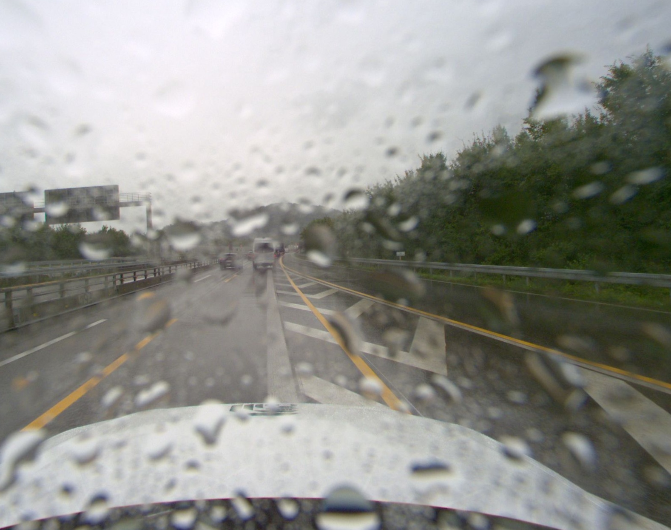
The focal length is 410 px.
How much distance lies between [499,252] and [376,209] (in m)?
18.2

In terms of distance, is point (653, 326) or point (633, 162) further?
point (633, 162)

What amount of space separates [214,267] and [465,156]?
24014 mm

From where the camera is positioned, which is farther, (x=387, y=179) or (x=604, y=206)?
(x=387, y=179)

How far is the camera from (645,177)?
53.5 ft

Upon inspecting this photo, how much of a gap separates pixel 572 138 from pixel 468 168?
6600 millimetres

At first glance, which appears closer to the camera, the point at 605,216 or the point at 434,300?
the point at 605,216

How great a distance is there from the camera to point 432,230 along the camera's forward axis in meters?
30.3

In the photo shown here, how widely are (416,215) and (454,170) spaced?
26.2 ft

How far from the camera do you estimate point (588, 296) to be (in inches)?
544

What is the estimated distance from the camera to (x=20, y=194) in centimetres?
4372

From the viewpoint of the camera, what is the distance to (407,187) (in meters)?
31.5

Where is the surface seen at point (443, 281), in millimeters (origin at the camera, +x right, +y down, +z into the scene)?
(4669, 690, 20094)

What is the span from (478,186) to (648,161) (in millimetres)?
9410

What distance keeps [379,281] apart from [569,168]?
1222 cm

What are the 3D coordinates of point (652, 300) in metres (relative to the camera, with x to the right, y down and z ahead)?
(7.94, 0.85, 12.44)

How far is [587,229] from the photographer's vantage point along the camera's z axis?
61.3ft

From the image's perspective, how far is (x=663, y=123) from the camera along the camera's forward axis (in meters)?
17.8

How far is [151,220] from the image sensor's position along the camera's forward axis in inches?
1782

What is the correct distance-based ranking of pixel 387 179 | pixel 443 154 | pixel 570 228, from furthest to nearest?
1. pixel 387 179
2. pixel 443 154
3. pixel 570 228

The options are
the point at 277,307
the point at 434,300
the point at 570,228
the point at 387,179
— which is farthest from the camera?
the point at 387,179

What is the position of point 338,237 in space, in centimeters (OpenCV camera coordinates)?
(-5, -392, 5940)

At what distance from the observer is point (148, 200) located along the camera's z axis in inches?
1782
